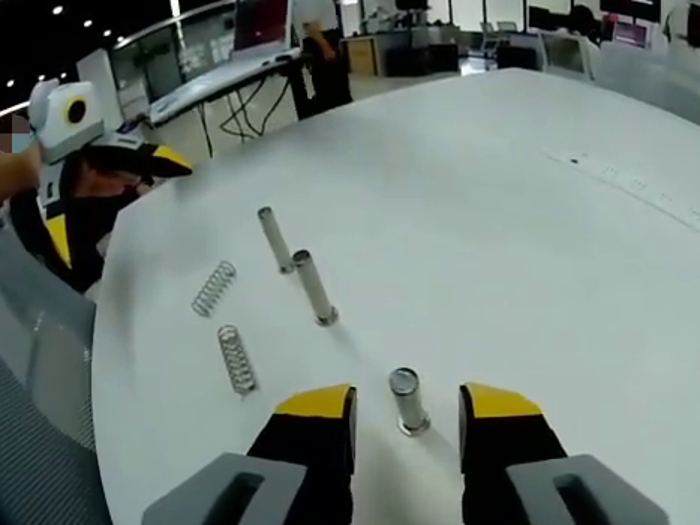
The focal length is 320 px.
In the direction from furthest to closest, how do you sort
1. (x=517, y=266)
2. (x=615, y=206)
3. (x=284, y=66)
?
1. (x=284, y=66)
2. (x=615, y=206)
3. (x=517, y=266)

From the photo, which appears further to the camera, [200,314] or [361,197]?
[361,197]

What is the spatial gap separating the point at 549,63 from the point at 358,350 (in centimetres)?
274.5

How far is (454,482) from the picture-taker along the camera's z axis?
123 mm

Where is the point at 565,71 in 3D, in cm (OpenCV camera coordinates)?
(157.6, -145.7, 166.7)

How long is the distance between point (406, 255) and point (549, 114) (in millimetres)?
449

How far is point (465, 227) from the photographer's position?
26.2cm

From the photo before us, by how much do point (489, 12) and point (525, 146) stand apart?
5.834 meters

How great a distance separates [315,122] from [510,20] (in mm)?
5660

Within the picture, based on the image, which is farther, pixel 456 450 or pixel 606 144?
pixel 606 144

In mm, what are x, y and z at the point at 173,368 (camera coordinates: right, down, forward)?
(-140, 82, 211)

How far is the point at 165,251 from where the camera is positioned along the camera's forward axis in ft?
1.115

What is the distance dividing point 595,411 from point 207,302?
293 mm

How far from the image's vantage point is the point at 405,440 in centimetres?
14.7

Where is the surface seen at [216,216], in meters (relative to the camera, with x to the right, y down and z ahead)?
(-0.168, -0.055, 0.371)

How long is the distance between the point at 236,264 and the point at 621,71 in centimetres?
107.8

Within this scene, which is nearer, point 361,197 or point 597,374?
point 597,374

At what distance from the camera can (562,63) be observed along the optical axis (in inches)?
65.21

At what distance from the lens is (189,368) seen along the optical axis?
8.23 inches

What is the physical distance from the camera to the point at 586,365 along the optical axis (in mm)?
144

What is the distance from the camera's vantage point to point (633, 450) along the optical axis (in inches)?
3.74

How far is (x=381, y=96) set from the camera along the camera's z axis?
0.650m

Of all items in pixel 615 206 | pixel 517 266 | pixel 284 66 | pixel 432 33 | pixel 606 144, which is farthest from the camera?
pixel 432 33
